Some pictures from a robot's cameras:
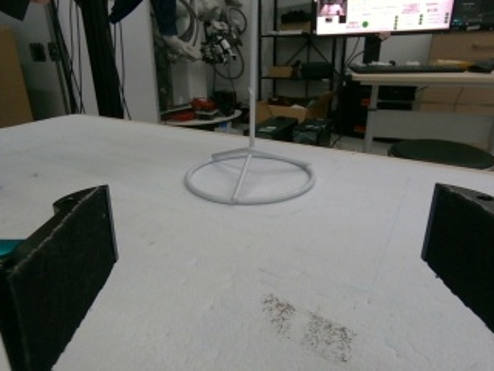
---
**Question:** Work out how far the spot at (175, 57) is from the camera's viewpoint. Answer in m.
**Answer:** approximately 3.04 meters

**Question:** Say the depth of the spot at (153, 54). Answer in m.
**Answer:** approximately 2.67 meters

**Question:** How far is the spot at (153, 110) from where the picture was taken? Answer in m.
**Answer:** approximately 2.75 meters

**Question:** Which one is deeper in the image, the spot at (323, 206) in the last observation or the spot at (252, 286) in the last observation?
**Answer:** the spot at (323, 206) in the last observation

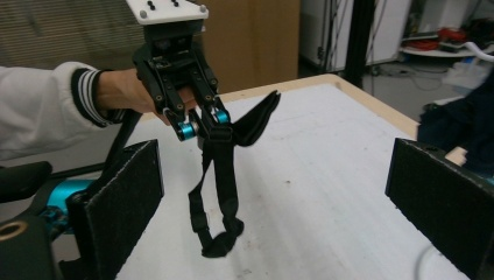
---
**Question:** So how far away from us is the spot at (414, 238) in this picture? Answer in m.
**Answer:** approximately 0.29 meters

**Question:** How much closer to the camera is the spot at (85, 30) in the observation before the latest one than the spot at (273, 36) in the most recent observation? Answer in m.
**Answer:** 0.64 meters

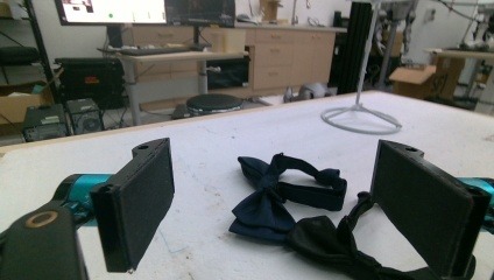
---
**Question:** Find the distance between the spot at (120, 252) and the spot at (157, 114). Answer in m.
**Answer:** approximately 2.51 meters

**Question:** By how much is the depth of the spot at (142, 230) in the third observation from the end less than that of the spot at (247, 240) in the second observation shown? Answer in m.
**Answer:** 0.05 meters

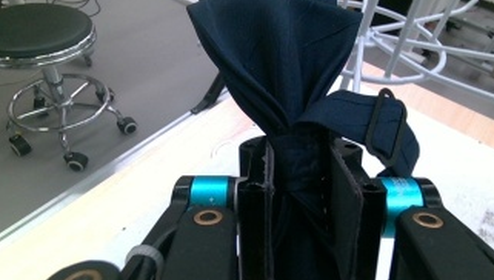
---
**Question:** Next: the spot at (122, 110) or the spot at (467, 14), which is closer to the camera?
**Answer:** the spot at (122, 110)

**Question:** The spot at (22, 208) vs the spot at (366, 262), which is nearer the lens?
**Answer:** the spot at (366, 262)

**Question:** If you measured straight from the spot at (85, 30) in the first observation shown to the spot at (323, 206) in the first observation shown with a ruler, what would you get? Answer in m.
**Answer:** approximately 1.48 meters

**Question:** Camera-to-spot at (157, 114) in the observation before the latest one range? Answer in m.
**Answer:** approximately 2.42 meters

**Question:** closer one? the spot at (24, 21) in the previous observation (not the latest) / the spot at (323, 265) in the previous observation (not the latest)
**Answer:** the spot at (323, 265) in the previous observation (not the latest)

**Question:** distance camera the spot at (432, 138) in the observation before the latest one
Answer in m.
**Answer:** approximately 0.40 meters

